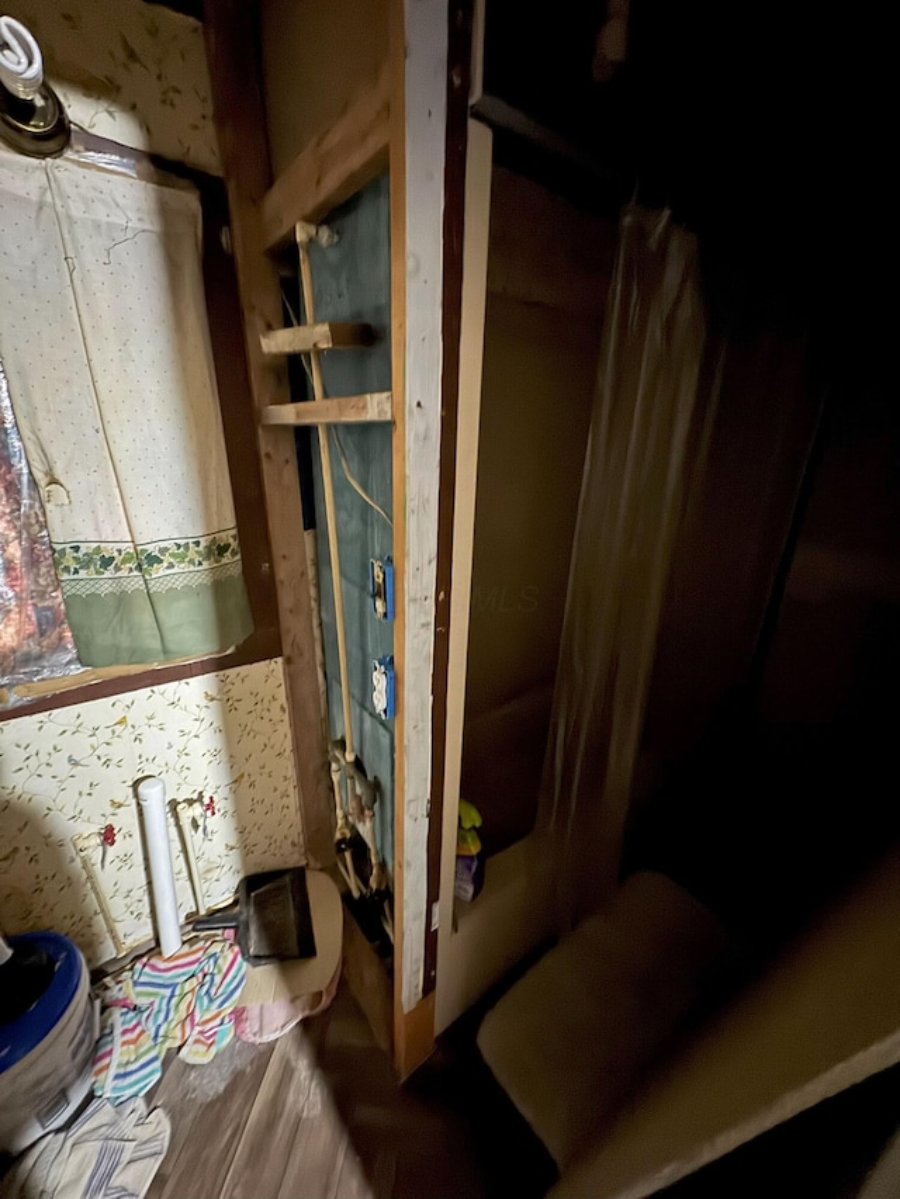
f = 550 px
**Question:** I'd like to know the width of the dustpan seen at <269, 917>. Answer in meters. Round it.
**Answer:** I'd say 0.22 m.

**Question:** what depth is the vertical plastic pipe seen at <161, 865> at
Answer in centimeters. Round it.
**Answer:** 123 cm or so.

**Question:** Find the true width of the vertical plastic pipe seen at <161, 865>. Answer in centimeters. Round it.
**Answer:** 4 cm wide.

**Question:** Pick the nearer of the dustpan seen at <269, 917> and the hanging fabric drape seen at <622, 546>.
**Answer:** Going with the hanging fabric drape.

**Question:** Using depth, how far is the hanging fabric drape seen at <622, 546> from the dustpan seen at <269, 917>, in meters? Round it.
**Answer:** Around 1.22 m.

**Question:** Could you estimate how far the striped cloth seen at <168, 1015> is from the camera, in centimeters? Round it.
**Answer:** Its depth is about 123 cm.

